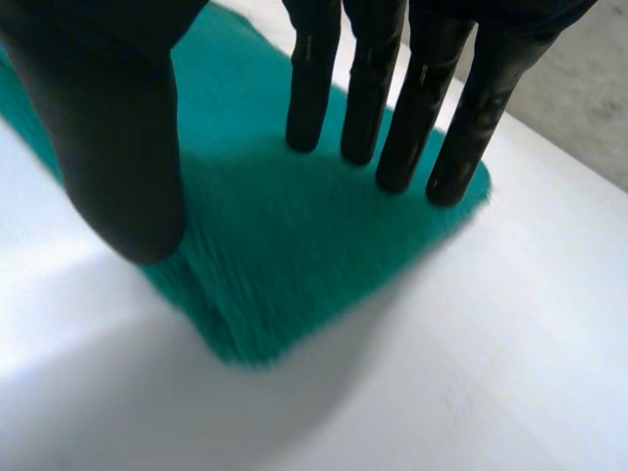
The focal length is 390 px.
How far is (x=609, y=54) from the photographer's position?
50.9cm

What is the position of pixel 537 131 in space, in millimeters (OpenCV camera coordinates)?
(345, -153, 584)

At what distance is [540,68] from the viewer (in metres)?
0.560

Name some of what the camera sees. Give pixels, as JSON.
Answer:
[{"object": "towel", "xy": [286, 244]}]

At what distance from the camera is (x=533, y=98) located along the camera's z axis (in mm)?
576

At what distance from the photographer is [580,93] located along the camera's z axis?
0.538 meters

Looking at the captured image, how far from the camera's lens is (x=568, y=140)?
1.846 feet

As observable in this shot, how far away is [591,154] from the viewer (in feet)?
1.805

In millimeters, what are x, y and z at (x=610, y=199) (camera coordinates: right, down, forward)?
(376, -41, 479)

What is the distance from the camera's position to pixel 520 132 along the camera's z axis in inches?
20.89

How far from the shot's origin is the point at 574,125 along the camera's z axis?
55.2 centimetres

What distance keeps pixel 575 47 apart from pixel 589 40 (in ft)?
0.052
